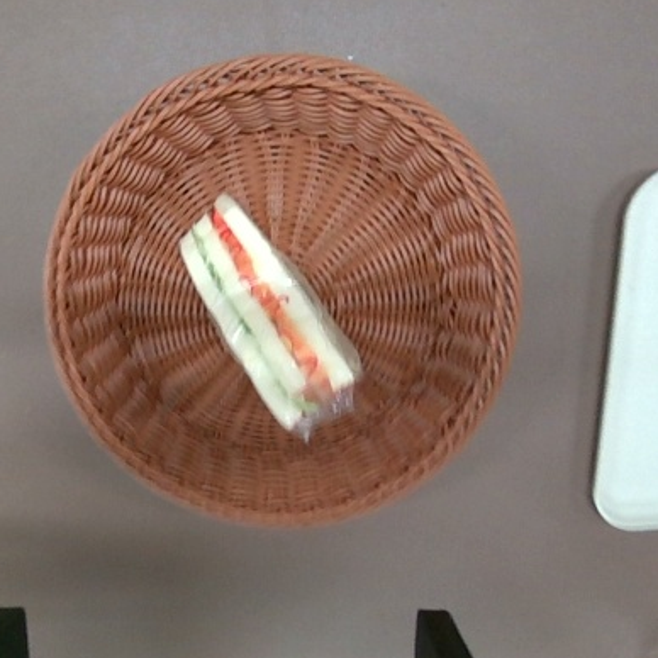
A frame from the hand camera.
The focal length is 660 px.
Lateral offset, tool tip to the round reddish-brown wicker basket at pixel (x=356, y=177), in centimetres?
right: 6.5cm

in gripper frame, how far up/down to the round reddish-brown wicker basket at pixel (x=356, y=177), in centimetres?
up: 15.4cm

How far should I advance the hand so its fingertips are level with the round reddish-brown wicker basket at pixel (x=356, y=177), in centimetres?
28.1cm

